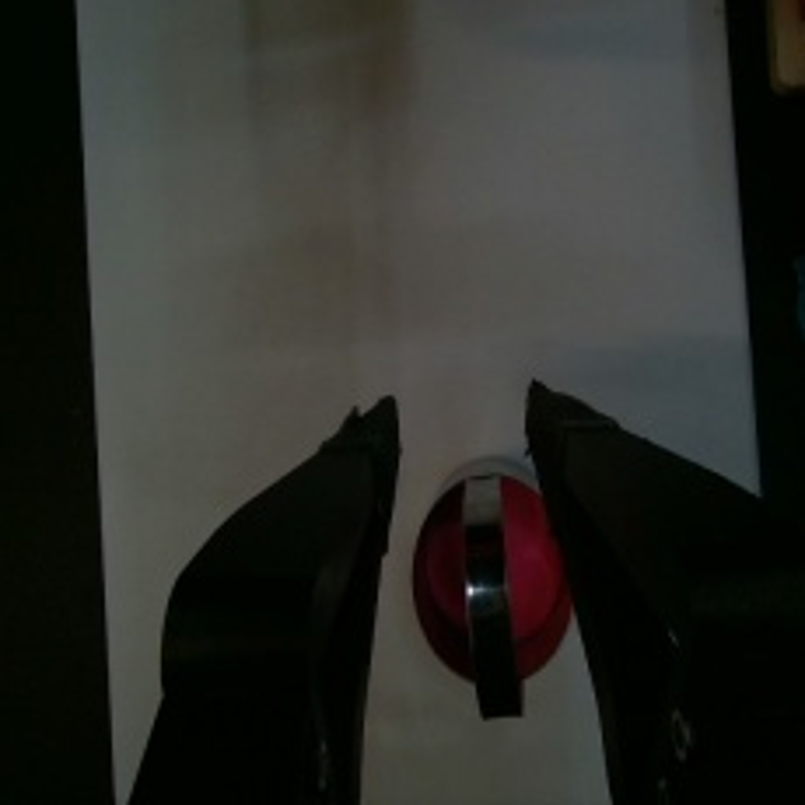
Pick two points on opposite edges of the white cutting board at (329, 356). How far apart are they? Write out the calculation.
True size ≈ 27.0 cm
Edges: (95, 368), (745, 337)
Size in pixels = √((745 − 95)² + (368 − 337)²) = 651 px
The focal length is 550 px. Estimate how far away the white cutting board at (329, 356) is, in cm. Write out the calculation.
Distance from the camera = focal length × true size / size in pixels = 550 × 27.0 / 651 = 22.8 cm
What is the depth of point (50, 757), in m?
0.24
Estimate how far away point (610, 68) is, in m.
0.21
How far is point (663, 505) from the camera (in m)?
0.09
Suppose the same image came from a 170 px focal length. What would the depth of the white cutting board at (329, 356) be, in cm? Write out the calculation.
Distance from the camera = focal length × true size / size in pixels = 170 × 27.0 / 651 = 7.1 cm
